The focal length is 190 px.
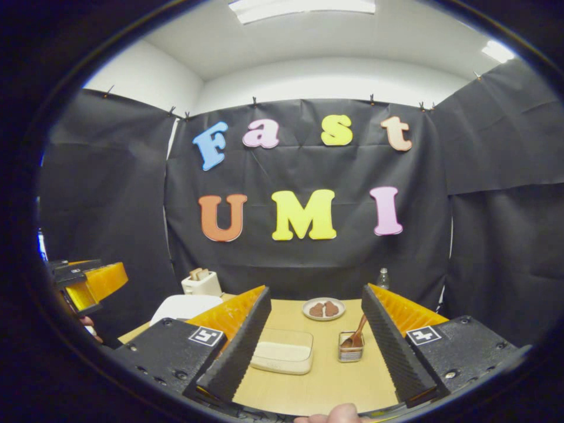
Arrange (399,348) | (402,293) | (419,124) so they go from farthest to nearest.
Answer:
1. (419,124)
2. (402,293)
3. (399,348)

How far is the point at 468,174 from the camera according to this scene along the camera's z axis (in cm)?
69.6

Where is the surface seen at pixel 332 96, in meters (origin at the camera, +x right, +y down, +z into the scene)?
(0.353, -1.062, 1.217)

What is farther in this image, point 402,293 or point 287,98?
point 287,98

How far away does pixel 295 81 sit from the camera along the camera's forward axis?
1.295 meters

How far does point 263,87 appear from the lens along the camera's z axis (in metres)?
1.320

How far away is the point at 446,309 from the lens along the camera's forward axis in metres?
0.703

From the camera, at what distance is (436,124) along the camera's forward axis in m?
0.968

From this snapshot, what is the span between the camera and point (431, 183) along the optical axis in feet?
3.101

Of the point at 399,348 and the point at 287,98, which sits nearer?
the point at 399,348

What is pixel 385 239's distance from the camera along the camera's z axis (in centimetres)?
96.0

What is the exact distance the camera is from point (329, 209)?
41.94 inches

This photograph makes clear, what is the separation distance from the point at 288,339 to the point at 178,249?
0.956 metres

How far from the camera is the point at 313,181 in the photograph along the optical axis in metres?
1.106

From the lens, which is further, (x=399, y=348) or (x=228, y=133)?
(x=228, y=133)

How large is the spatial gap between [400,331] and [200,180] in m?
1.280

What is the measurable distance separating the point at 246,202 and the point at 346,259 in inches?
27.36

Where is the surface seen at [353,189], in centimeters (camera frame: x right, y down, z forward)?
(42.3, -15.2, 105.7)

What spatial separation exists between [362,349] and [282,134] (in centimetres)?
131.5

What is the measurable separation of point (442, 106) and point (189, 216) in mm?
2102

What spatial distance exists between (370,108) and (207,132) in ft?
4.034

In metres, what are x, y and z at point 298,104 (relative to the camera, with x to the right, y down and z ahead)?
(0.082, -0.891, 1.187)

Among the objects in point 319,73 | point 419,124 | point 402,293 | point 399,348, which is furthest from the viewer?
point 319,73
